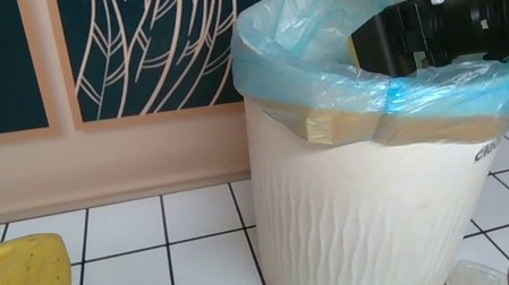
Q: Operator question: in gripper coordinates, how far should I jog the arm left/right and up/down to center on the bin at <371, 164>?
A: 6.4 centimeters to the right, then 12.5 centimeters down
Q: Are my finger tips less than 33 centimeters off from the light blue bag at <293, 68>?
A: Yes
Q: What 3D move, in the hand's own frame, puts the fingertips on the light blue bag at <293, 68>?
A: 0.5 centimeters to the right, then 5.4 centimeters down, then 22.8 centimeters forward
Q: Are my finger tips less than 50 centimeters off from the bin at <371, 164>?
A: Yes
